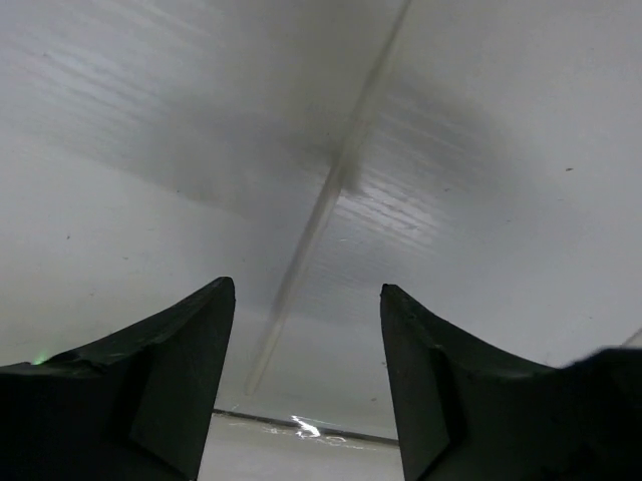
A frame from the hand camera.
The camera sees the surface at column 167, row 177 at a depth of 6.2 in.
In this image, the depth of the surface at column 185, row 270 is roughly 7.4 in.
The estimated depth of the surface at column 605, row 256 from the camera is 8.2 in.
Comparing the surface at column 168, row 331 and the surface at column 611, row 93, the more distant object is the surface at column 611, row 93.
